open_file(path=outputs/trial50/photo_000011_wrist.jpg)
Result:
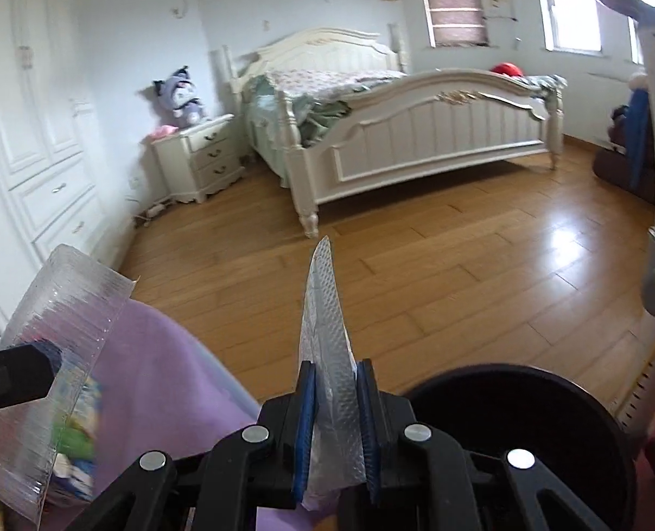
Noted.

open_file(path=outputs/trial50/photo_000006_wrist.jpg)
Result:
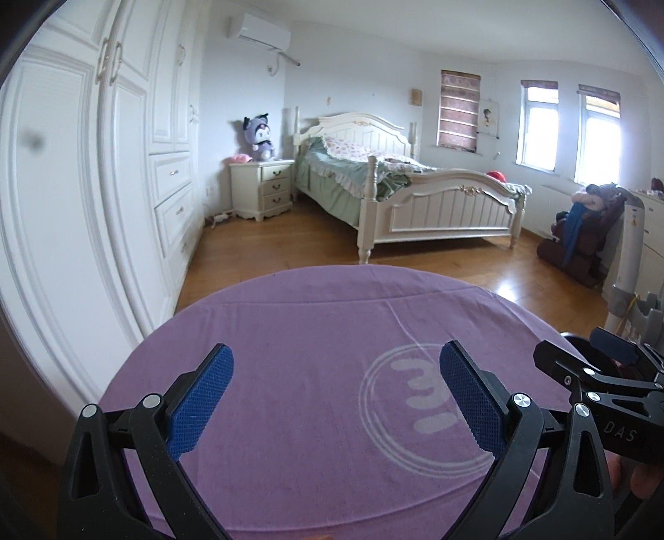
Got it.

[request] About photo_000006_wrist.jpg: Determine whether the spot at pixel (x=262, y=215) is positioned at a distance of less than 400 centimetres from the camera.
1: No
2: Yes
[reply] 2
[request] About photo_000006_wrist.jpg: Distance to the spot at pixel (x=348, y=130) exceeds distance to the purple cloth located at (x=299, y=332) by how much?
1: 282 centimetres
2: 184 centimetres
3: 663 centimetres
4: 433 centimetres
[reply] 1
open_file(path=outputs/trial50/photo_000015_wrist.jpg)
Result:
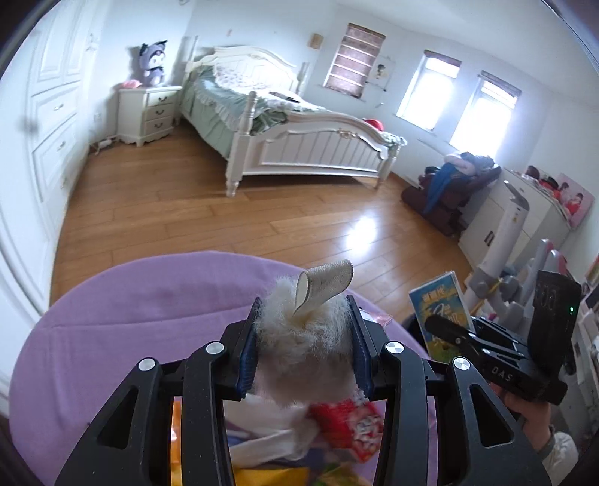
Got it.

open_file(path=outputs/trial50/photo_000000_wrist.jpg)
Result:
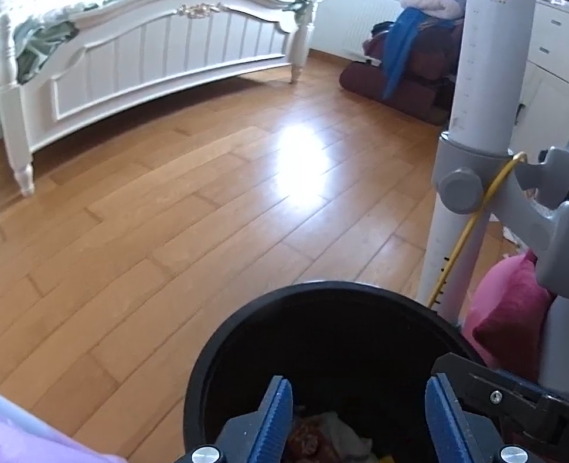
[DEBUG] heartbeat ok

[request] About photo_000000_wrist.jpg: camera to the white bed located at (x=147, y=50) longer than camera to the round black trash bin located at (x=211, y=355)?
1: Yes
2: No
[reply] 1
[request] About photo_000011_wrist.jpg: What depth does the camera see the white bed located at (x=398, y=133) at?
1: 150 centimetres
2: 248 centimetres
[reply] 1
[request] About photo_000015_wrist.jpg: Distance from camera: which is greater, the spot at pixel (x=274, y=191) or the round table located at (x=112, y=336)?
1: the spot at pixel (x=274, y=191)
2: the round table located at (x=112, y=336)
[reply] 1
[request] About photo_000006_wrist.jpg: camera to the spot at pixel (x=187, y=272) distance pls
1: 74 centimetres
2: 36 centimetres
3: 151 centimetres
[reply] 3
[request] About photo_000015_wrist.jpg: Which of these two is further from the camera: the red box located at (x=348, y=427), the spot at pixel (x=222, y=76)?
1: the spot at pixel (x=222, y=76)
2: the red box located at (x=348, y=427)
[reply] 1
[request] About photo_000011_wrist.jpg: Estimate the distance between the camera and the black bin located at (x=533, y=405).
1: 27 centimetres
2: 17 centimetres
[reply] 1
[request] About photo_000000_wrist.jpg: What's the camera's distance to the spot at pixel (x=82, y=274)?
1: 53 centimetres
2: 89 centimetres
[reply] 2
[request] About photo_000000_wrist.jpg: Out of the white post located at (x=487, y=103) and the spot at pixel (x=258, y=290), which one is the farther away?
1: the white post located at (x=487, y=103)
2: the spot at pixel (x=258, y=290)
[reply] 2
